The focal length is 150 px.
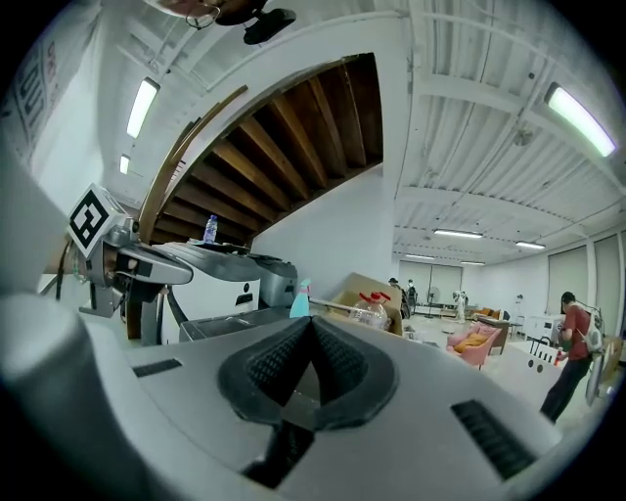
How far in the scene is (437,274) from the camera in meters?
5.32

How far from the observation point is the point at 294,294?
4.845 ft

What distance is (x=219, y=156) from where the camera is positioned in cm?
91.1

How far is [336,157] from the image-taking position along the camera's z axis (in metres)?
1.39

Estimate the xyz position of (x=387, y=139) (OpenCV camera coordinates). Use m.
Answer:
(0.714, -1.043, 1.156)

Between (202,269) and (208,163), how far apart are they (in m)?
1.03

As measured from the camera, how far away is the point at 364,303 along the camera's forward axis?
902 mm

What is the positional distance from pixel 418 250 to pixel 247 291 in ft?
19.16

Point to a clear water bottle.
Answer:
(210,228)

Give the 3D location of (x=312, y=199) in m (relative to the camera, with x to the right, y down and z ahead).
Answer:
(-0.016, -0.609, 1.815)

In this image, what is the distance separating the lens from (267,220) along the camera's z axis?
1.94 m

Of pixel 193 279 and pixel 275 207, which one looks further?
pixel 275 207

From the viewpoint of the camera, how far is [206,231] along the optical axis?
0.82m

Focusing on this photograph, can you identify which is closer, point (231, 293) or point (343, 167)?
point (231, 293)

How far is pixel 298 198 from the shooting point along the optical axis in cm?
182.9

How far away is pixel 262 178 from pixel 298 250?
35.84 inches

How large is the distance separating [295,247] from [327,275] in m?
0.52

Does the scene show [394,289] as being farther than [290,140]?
Yes
